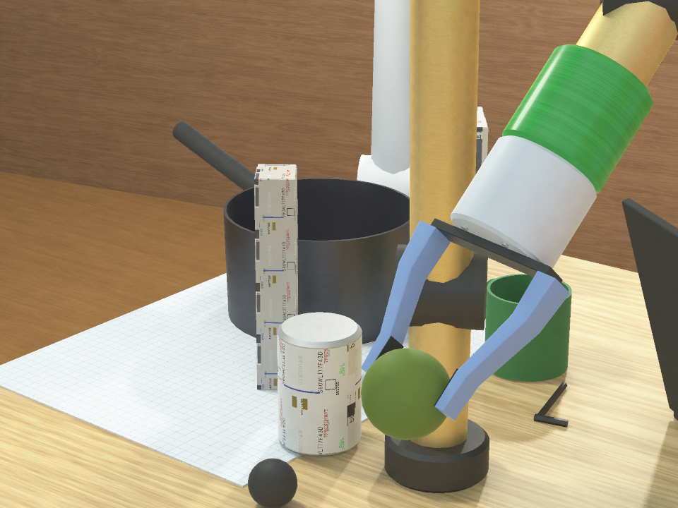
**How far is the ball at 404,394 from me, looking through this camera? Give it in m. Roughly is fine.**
1.0 meters

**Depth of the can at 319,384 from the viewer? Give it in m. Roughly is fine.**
1.5 meters

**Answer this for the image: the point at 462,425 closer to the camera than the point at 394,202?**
yep

